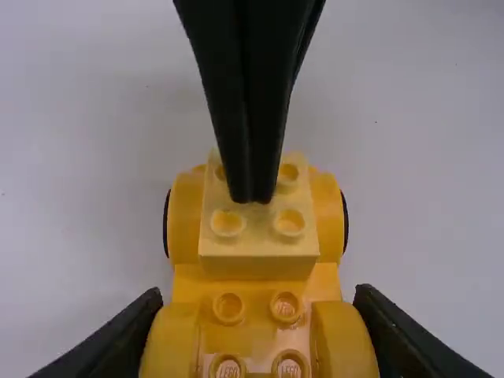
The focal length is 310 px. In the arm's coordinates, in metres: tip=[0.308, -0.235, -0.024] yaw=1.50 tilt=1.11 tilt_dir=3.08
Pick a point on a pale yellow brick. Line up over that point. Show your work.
Pale yellow brick: pixel (258, 242)
Spot straight below the gripper: (260, 303)
Error right in the picture ≈ 0.001 m
Error up in the picture ≈ 0.007 m
Picture right, in the arm's axes = (cos(yaw), sin(yaw)) = (cos(1.50), sin(1.50)) = (0.071, 0.997)
Picture up, in the arm's axes = (-sin(yaw), cos(yaw)) = (-0.997, 0.071)
Move = error right × picture right + error up × picture up = 0.001 × (0.071, 0.997) + 0.007 × (-0.997, 0.071) = (-0.007, 0.001) m
New position = tip + move = (0.308, -0.235) + (-0.007, 0.001) = (0.301, -0.234) m
Distance to move = √((-0.007)² + 0.001²) = 0.007 m
Lined up already (within 0.02 m)? 0.007 < 0.02, so yes
